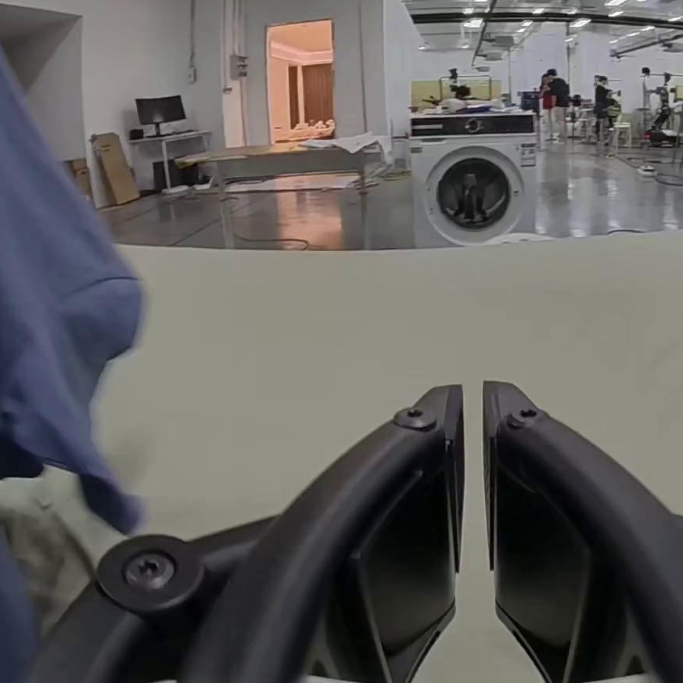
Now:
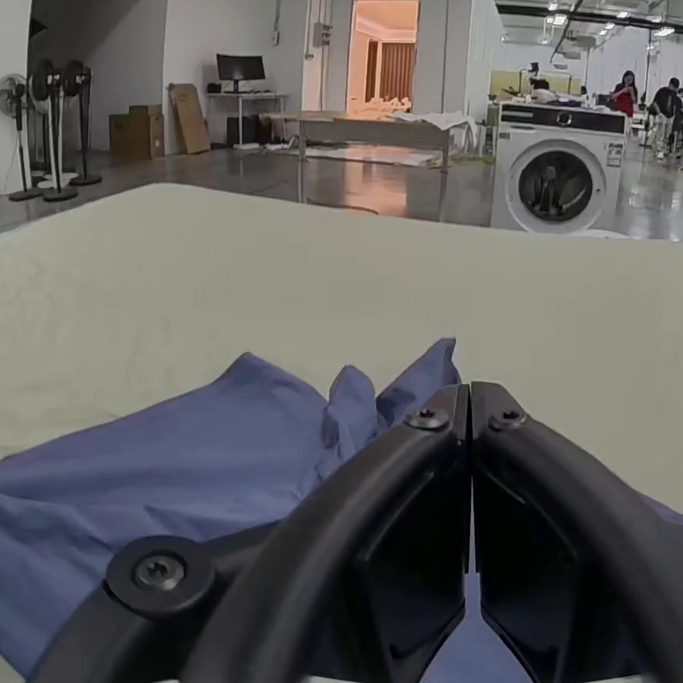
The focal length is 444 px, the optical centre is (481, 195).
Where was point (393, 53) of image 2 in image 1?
[313, 76]
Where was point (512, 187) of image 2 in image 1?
[431, 200]
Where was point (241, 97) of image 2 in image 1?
[164, 140]
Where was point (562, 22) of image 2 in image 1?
[478, 25]
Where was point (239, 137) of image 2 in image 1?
[167, 181]
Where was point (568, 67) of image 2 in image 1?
[489, 69]
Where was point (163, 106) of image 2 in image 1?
[87, 159]
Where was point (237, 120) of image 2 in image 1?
[162, 164]
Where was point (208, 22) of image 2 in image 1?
[124, 67]
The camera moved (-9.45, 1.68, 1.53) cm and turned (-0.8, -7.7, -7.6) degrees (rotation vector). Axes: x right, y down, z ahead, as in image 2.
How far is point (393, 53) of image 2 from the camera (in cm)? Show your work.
Match in image 1: (313, 76)
Lens distortion: too large to triangulate
Depth ≈ 721.1 cm
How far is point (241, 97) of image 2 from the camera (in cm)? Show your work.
Match in image 1: (164, 140)
Lens distortion: too large to triangulate
Depth ≈ 532.8 cm
